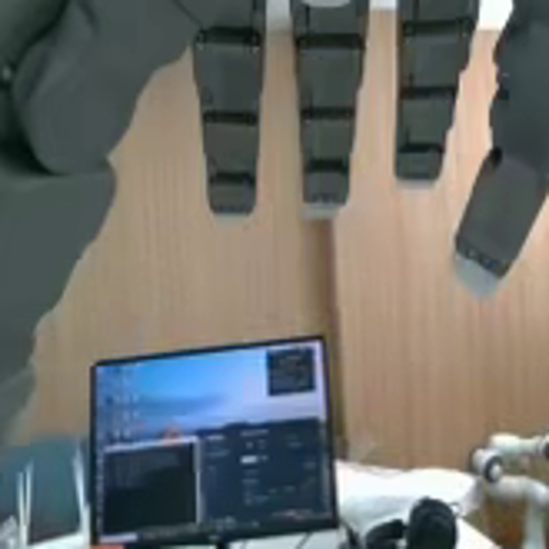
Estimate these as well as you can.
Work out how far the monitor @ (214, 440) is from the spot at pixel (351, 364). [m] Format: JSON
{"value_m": 1.59}
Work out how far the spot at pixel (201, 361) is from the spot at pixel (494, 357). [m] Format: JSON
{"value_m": 2.24}
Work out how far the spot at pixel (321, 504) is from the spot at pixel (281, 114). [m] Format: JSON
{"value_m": 2.22}
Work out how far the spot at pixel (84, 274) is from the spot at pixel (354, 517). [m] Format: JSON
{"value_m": 2.18}
